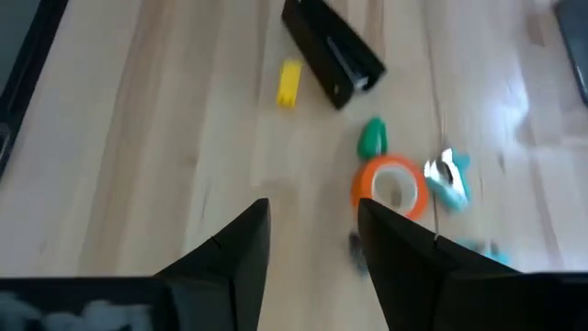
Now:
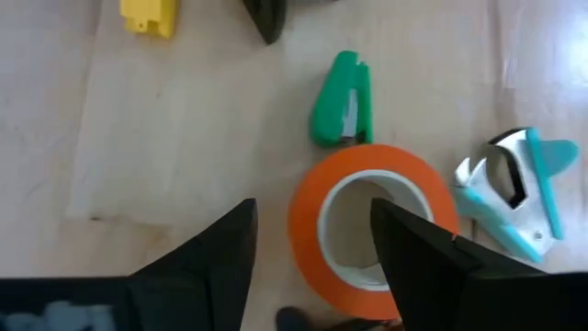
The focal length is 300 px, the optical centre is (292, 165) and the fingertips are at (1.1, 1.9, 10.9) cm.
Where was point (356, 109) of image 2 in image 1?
[380, 142]
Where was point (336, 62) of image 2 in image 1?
[373, 122]
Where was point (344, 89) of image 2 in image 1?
[376, 133]
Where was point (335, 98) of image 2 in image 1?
[373, 137]
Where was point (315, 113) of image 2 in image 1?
[360, 144]
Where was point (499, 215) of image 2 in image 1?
[444, 188]
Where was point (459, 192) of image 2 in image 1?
[427, 177]
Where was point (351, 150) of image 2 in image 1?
[379, 159]
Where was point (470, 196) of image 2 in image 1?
[432, 177]
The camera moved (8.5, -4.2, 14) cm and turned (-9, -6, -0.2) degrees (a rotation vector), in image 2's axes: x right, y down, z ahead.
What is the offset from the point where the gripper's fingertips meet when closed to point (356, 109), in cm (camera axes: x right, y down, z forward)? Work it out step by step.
Same point in image 1: (380, 142)
Lens distortion: small
Corrected for the turn = (380, 142) rotated by (9, 6, 0.2) degrees = (418, 92)
Parallax in x = 418 - 356 = 62 px
Pixels from centre = 418 - 292 = 126 px
Depth = (focal length × move right - pixels from centre × move ahead) / parallax = (300 × 8.5 - 126 × 14) / 62 = (2550 - 1764) / 62 = 786 / 62 = 12.7 cm
Right of the camera = (x - centre x) × depth / focal length = (356 - 292) × 12.7 / 300 = 2.7 cm
Down from the camera = (y - centre y) × depth / focal length = (109 - 165) × 12.7 / 300 = -2.4 cm
From the fingertips = (right, down, depth) - fingertips = (2.7, -2.4, 12.7) - (1.1, 1.9, 10.9) = (1.6, -4.3, 1.8) cm
Between the fingers? no
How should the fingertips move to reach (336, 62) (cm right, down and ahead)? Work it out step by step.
Same point in image 1: (373, 122)
Lens distortion: small
Corrected for the turn = (373, 122) rotated by (9, 6, 0.2) degrees = (412, 70)
Parallax in x = 412 - 336 = 76 px
Pixels from centre = 412 - 292 = 120 px
Depth = (focal length × move right - pixels from centre × move ahead) / parallax = (300 × 8.5 - 120 × 14) / 76 = (2550 - 1680) / 76 = 870 / 76 = 11.4 cm
Right of the camera = (x - centre x) × depth / focal length = (336 - 292) × 11.4 / 300 = 1.7 cm
Down from the camera = (y - centre y) × depth / focal length = (62 - 165) × 11.4 / 300 = -3.9 cm
From the fingertips = (right, down, depth) - fingertips = (1.7, -3.9, 11.4) - (1.1, 1.9, 10.9) = (0.6, -5.8, 0.5) cm
Between the fingers? no
